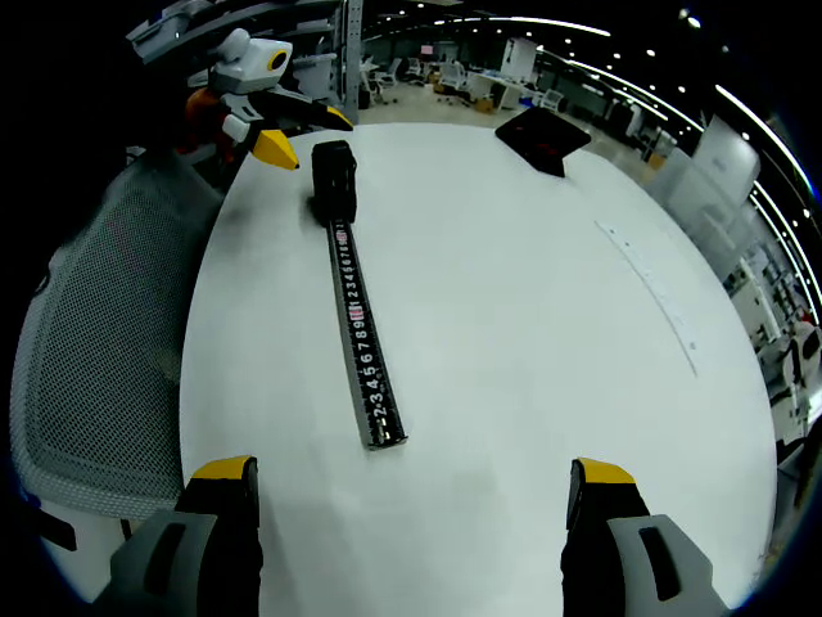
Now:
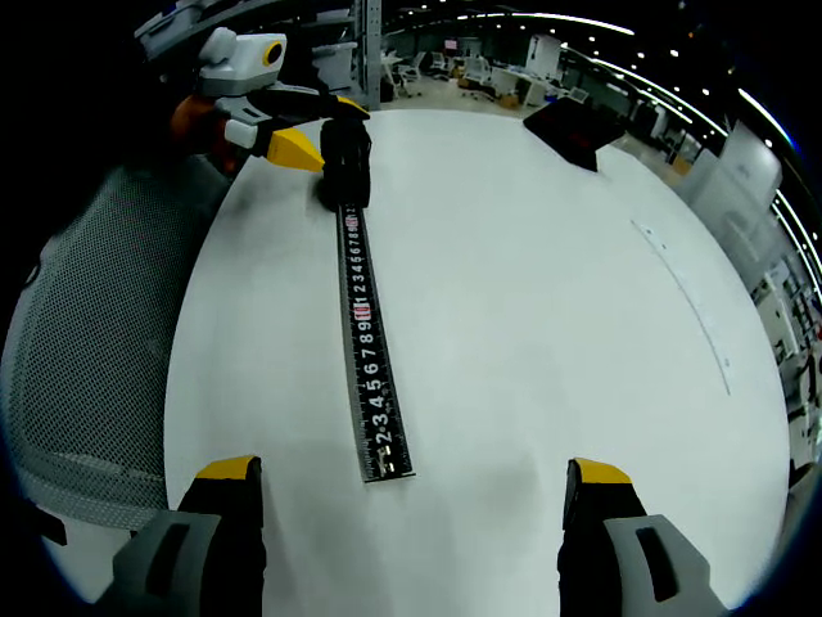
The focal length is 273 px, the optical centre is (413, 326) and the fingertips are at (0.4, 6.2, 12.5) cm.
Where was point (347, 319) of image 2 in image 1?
[344, 320]
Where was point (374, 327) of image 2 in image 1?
[367, 325]
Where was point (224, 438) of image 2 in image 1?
[226, 441]
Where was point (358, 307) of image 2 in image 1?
[353, 310]
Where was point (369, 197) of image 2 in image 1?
[355, 210]
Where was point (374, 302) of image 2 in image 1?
[366, 305]
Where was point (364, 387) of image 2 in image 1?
[362, 373]
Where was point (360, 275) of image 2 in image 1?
[352, 283]
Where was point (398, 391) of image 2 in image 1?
[391, 378]
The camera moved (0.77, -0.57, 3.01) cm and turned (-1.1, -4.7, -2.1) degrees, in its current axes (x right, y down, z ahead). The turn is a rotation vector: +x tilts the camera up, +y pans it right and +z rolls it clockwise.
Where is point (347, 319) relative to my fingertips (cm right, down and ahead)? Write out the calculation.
Same point in image 1: (344, 320)
Lens distortion: small
With the camera's turn undone = (344, 320) rotated by (1.1, 4.7, 2.1) degrees = (368, 313)
Parallax in x = 368 - 347 = 21 px
Pixels from centre = 368 - 413 = -45 px
Depth = (focal length * move right - pixels from centre * move ahead) / parallax = (273 * 0.77 - (-45) * 3.01) / 21 = (210.21 - (-135.45)) / 21 = 345.66 / 21 = 16.5 cm
Right of the camera = (x - centre x) * depth / focal length = (347 - 413) * 16.5 / 273 = -4.0 cm
Down from the camera = (y - centre y) * depth / focal length = (319 - 326) * 16.5 / 273 = -0.4 cm
Offset = (right, down, depth) - fingertips = (-4.0, -0.4, 16.5) - (0.4, 6.2, 12.5) = (-4.4, -6.6, 4.0) cm
Between the fingers? no
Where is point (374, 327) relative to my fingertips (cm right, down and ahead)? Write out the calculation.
Same point in image 1: (367, 325)
Lens distortion: small
With the camera's turn undone = (367, 325) rotated by (1.1, 4.7, 2.1) degrees = (390, 319)
Parallax in x = 390 - 374 = 16 px
Pixels from centre = 390 - 413 = -23 px
Depth = (focal length * move right - pixels from centre * move ahead) / parallax = (273 * 0.77 - (-23) * 3.01) / 16 = (210.21 - (-69.23)) / 16 = 279.44 / 16 = 17.5 cm
Right of the camera = (x - centre x) * depth / focal length = (374 - 413) * 17.5 / 273 = -2.5 cm
Down from the camera = (y - centre y) * depth / focal length = (327 - 326) * 17.5 / 273 = 0.1 cm
Offset = (right, down, depth) - fingertips = (-2.5, 0.1, 17.5) - (0.4, 6.2, 12.5) = (-2.9, -6.1, 5.0) cm
Between the fingers? no
